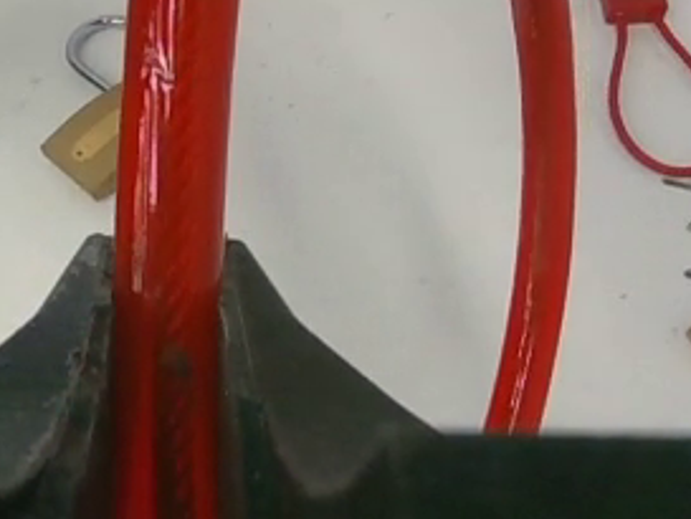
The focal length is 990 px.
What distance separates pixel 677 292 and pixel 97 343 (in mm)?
463

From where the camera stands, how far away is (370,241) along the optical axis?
539 mm

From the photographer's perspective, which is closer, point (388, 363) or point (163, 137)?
point (163, 137)

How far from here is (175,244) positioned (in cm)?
11.1

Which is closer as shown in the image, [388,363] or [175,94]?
[175,94]

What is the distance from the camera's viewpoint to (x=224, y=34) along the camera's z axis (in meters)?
0.110

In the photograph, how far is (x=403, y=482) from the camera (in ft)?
0.129

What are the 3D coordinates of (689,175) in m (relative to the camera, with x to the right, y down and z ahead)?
(0.179, -0.046, 0.554)

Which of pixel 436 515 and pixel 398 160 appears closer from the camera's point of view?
pixel 436 515

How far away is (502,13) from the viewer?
0.613 meters

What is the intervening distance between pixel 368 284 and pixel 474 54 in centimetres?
16.6

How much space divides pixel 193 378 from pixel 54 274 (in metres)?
0.442

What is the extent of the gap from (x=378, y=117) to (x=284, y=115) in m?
0.054

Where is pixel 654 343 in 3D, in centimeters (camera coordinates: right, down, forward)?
(14.5, 3.8, 51.1)

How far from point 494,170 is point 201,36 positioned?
461 millimetres

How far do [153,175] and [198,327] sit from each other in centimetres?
1.8

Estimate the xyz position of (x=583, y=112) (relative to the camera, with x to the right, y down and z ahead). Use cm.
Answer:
(13.2, -8.4, 57.6)

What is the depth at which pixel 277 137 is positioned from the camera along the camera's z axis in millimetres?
573

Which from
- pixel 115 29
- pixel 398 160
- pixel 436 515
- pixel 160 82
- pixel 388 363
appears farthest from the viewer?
pixel 115 29

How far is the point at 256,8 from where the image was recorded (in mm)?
622

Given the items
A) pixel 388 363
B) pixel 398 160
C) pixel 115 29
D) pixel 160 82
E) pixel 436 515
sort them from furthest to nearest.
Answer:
1. pixel 115 29
2. pixel 398 160
3. pixel 388 363
4. pixel 160 82
5. pixel 436 515

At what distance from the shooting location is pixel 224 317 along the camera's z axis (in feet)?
0.363

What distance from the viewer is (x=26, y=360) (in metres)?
0.093
